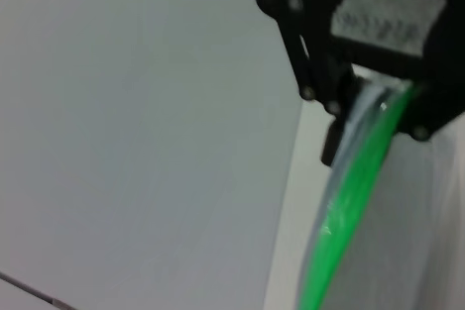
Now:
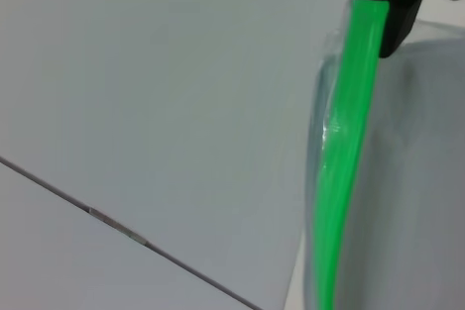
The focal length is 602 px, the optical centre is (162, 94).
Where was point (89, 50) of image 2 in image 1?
[72, 131]
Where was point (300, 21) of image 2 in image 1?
[270, 93]
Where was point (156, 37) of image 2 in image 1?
[135, 115]
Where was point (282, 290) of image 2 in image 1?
out of view
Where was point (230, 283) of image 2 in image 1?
out of view
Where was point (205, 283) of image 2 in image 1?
out of view
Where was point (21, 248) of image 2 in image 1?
out of view
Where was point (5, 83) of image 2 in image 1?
out of view
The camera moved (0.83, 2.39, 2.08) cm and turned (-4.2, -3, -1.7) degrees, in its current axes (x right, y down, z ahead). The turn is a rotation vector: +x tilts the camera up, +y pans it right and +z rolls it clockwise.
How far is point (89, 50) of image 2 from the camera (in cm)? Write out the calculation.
Same point in image 1: (72, 131)
Lens distortion: small
Corrected for the turn = (72, 131) rotated by (4.2, 3, 1.7) degrees = (104, 85)
Disparity in y = 85 − 50 = 35 px
Pixels from centre = 85 − 94 = -9 px
Depth = (focal length × move down − pixels from centre × move ahead) ÷ disparity = (602 × 2.39 − (-9) × 2.08) ÷ 35 = (1438.78 − (-18.72)) ÷ 35 = 1457.5 ÷ 35 = 41.6 cm
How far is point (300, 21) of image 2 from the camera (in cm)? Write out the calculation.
Same point in image 1: (270, 93)
Lens distortion: small
Corrected for the turn = (270, 93) rotated by (4.2, 3, 1.7) degrees = (304, 52)
Disparity in y = 52 − 21 = 31 px
Pixels from centre = 52 − 94 = -42 px
Depth = (focal length × move down − pixels from centre × move ahead) ÷ disparity = (602 × 2.39 − (-42) × 2.08) ÷ 31 = (1438.78 − (-87.36)) ÷ 31 = 1526.14 ÷ 31 = 49.2 cm
